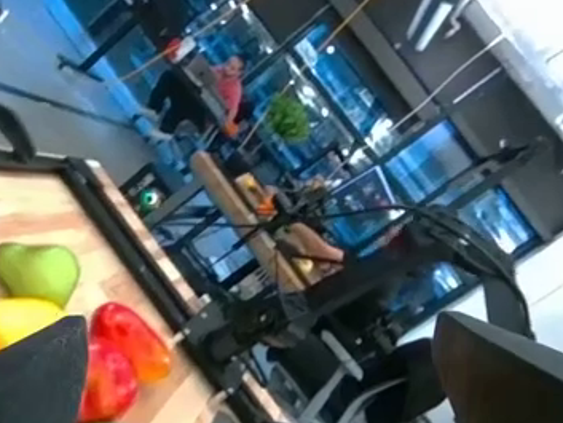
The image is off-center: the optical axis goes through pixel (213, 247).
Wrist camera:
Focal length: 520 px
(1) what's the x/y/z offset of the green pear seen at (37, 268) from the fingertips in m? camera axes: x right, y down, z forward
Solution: (-0.182, 0.001, 0.394)
